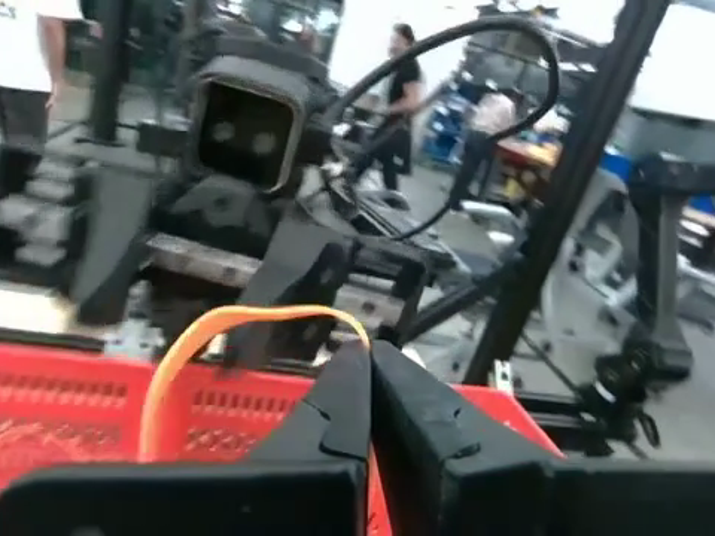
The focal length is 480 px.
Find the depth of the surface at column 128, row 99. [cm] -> Roughly 84.5 cm
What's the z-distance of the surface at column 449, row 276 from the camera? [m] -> Roughly 0.974 m
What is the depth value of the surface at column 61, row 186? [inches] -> Roughly 7.4 in
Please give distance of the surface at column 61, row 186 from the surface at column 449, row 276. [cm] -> Roughly 84.3 cm
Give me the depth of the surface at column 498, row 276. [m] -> Roughly 0.544 m
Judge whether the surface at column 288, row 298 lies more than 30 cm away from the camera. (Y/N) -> N
